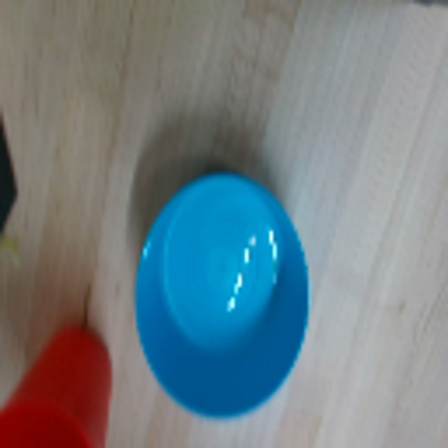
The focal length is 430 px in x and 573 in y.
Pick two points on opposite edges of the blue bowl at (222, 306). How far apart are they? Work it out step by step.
Physical size: about 11.5 cm
Opposite edges: (138, 295), (306, 295)
Size in the image = 306 - 138 = 168 px
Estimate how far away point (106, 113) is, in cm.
29.8
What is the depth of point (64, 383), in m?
0.272
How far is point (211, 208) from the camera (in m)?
0.312
